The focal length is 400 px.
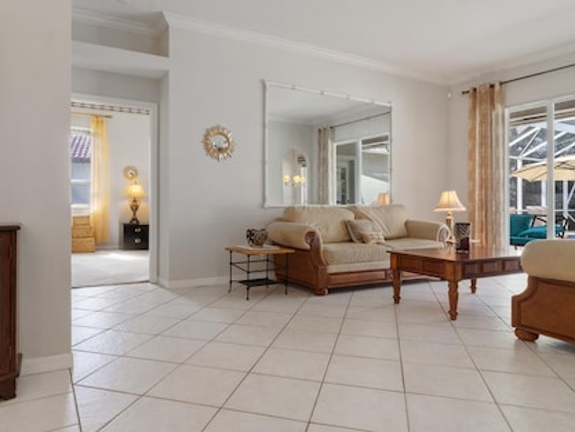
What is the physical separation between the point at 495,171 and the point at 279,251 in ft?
12.6

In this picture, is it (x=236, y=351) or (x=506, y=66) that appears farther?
(x=506, y=66)

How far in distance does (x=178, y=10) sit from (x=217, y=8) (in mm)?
417

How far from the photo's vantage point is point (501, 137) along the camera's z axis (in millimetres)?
6096

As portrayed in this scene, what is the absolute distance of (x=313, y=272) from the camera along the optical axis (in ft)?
13.8

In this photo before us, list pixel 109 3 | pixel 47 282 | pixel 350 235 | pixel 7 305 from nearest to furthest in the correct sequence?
1. pixel 7 305
2. pixel 47 282
3. pixel 109 3
4. pixel 350 235

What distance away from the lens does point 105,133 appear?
833 cm

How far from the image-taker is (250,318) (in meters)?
3.33

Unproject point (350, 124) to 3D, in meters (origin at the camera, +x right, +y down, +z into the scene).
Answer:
(0.90, -1.31, 5.83)

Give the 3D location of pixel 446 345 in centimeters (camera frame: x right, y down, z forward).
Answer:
(105, 86, 278)

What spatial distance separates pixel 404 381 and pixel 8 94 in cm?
265

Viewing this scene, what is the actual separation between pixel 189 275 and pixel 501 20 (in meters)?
4.56

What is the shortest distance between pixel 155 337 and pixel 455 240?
9.72 feet

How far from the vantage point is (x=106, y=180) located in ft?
27.5

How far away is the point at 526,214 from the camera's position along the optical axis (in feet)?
21.1

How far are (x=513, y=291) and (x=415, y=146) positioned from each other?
8.88 feet

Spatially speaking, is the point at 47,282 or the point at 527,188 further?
the point at 527,188

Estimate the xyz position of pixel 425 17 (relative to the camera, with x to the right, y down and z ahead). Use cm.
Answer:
(152, -222, 454)

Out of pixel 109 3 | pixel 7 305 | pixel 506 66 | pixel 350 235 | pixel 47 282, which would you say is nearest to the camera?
pixel 7 305

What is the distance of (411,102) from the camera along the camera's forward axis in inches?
253

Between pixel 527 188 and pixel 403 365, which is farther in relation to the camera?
pixel 527 188

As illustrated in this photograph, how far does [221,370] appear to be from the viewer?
2256mm

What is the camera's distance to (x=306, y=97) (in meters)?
5.36
